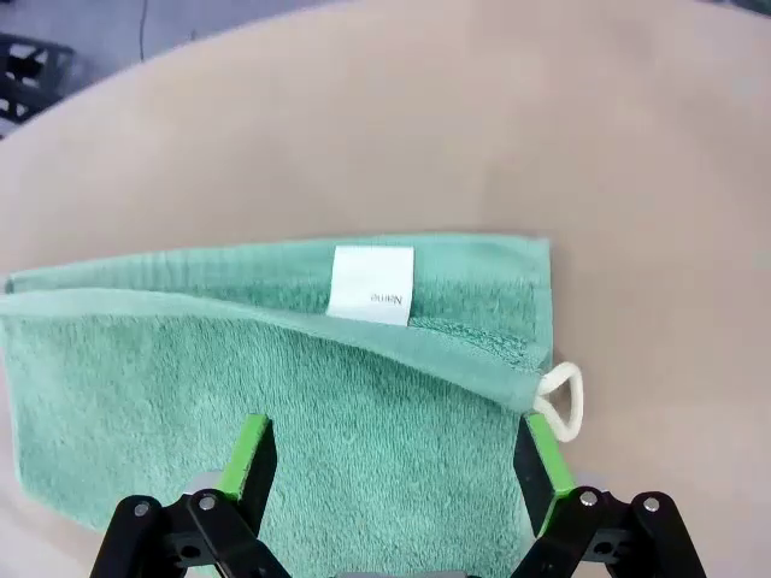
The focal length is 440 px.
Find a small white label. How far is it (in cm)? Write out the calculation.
Pixel: (370, 276)
Edges: (332, 277), (412, 287)
Span in pixels = √((412 - 332)² + (287 - 277)²) = 81 px
True span ≈ 3.2 cm
Depth = focal length × true span / span in pixels = 440 × 3.2 / 81 = 17.4 cm
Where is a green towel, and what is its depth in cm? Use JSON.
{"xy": [142, 355], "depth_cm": 20.3}
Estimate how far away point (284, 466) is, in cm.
18.6
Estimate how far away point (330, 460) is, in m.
0.181
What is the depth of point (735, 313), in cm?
13.8
